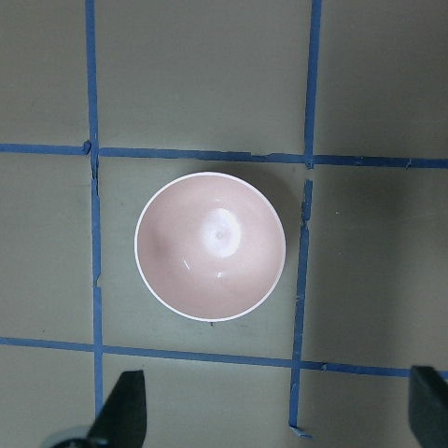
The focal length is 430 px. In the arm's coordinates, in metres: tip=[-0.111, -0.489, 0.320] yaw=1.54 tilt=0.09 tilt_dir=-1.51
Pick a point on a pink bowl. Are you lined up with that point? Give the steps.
Pink bowl: at (210, 240)
Where the gripper would land: (279, 251)
Offset right in the image ≈ -0.076 m
Offset up in the image ≈ 0.003 m
Image right, in the arm's axes = (cos(yaw), sin(yaw)) = (cos(1.54), sin(1.54)) = (0.031, 1.000)
Image up, in the arm's axes = (-sin(yaw), cos(yaw)) = (-1.000, 0.031)
Move = offset right × image right + offset up × image up = -0.076 × (0.031, 1.000) + 0.003 × (-1.000, 0.031) = (-0.005, -0.076) m
Goal = tip + move = (-0.111, -0.489) + (-0.005, -0.076) = (-0.116, -0.565) m
Length of the move = √((-0.005)² + (-0.076)²) = 0.076 m
Lined up (within 0.02 m)? 0.076 ≥ 0.02, so no
